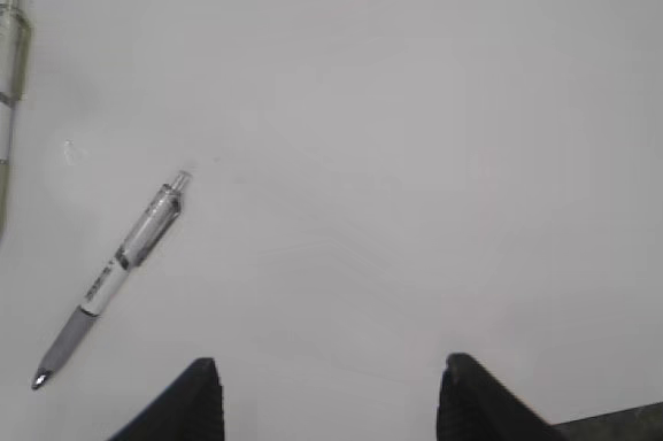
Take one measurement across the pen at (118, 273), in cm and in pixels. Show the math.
True size ≈ 14.9 cm
Endpoints: (36, 390), (189, 174)
Size in the image = √((189 - 36)² + (390 - 174)²) = 265 px
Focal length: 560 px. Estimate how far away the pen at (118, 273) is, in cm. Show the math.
Distance from the camera = focal length · true size / size in the image = 560 · 14.9 / 265 = 31.5 cm
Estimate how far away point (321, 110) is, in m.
0.324
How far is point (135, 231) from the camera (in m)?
0.316
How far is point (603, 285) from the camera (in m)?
0.338
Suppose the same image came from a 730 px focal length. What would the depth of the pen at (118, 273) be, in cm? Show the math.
Distance from the camera = focal length · true size / size in the image = 730 · 14.9 / 265 = 41.0 cm
